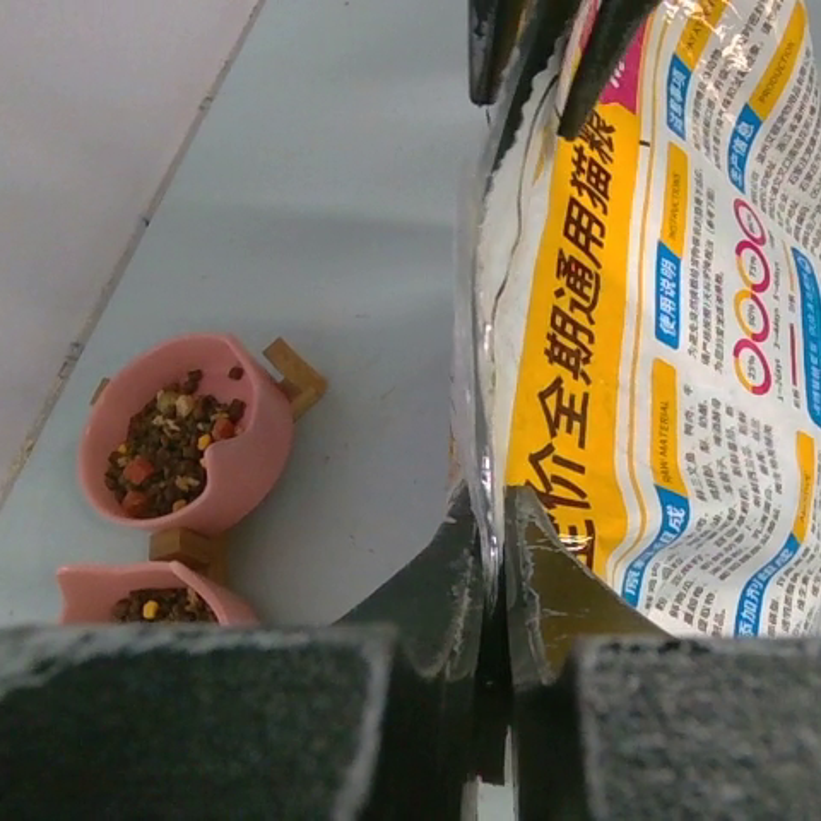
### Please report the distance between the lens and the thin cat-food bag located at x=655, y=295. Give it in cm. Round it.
21 centimetres.

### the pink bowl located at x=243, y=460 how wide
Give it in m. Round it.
0.13 metres.

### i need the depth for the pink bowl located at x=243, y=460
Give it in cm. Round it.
42 centimetres.

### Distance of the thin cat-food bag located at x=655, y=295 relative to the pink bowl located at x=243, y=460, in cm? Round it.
30 centimetres.

